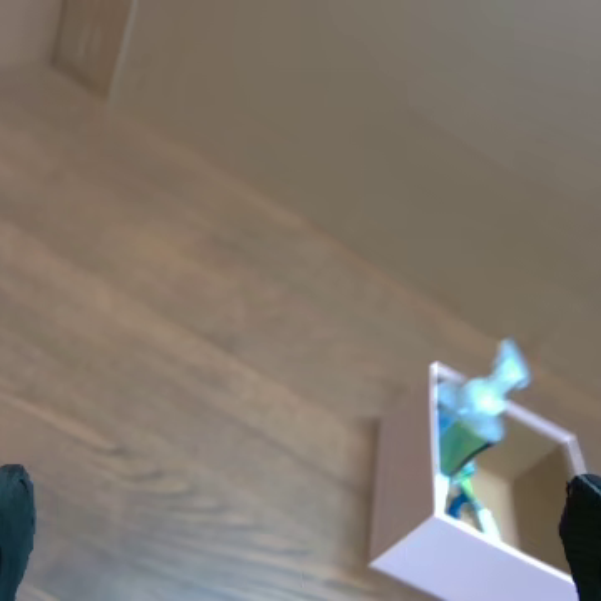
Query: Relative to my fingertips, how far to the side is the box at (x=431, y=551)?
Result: Right 0.106 metres.
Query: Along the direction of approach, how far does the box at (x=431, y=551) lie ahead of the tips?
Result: 0.240 metres.
